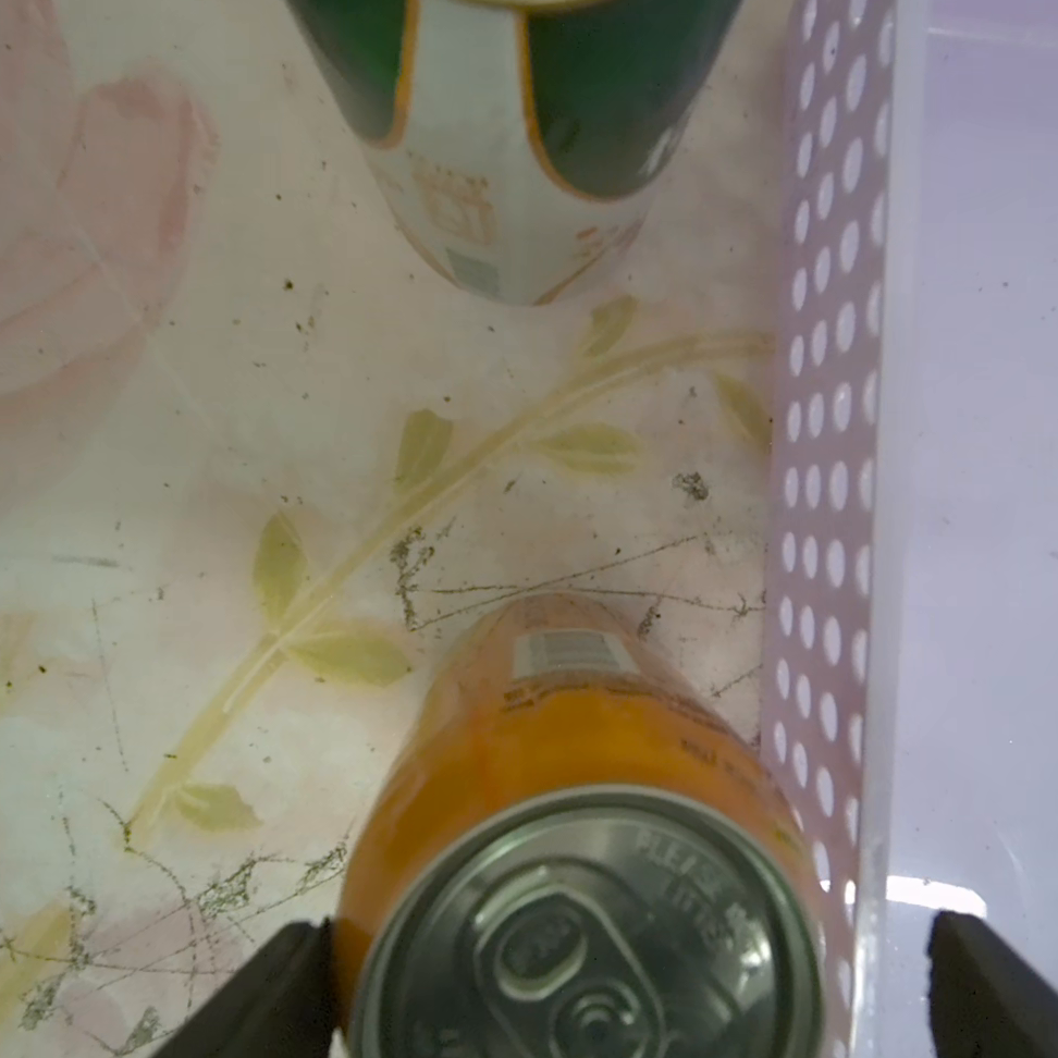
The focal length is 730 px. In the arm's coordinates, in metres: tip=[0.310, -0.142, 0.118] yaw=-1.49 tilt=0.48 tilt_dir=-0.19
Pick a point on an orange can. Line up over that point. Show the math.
Orange can: at (574, 946)
Going straight down, the gripper lands at: (630, 961)
Offset right in the picture ≈ -0.008 m
Offset up in the picture ≈ 0.010 m
Picture right, in the arm's axes = (cos(yaw), sin(yaw)) = (cos(-1.49), sin(-1.49)) = (0.081, -0.997)
Picture up, in the arm's axes = (-sin(yaw), cos(yaw)) = (0.997, 0.081)
Move = offset right × picture right + offset up × picture up = -0.008 × (0.081, -0.997) + 0.010 × (0.997, 0.081) = (0.009, 0.009) m
Target = tip + move = (0.310, -0.142) + (0.009, 0.009) = (0.319, -0.133) m
Distance to move = √(0.009² + 0.009²) = 0.013 m
Lined up already (within 0.02 m)? 0.013 < 0.02, so yes
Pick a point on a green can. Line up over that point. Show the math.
Green can: at (516, 38)
Going straight down, the gripper lands at: (630, 961)
Offset right in the picture ≈ -0.015 m
Offset up in the picture ≈ 0.104 m
Picture right, in the arm's axes = (cos(yaw), sin(yaw)) = (cos(-1.49), sin(-1.49)) = (0.081, -0.997)
Picture up, in the arm's axes = (-sin(yaw), cos(yaw)) = (0.997, 0.081)
Move = offset right × picture right + offset up × picture up = -0.015 × (0.081, -0.997) + 0.104 × (0.997, 0.081) = (0.102, 0.023) m
Target = tip + move = (0.310, -0.142) + (0.102, 0.023) = (0.412, -0.119) m
Distance to move = √(0.102² + 0.023²) = 0.105 m
Lined up already (within 0.02 m)? 0.105 ≥ 0.02, so no
